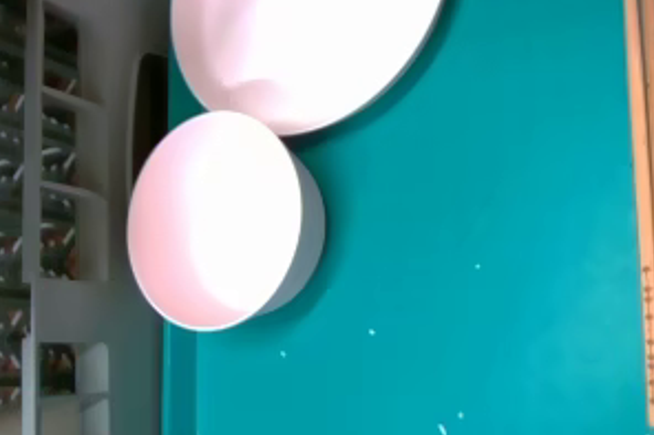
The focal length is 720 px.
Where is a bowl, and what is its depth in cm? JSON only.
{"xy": [226, 202], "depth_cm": 42.6}
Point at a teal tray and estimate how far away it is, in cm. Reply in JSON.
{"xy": [447, 361], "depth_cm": 37.1}
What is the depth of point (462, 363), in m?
0.37
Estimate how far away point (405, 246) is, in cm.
38.6
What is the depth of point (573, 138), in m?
0.35
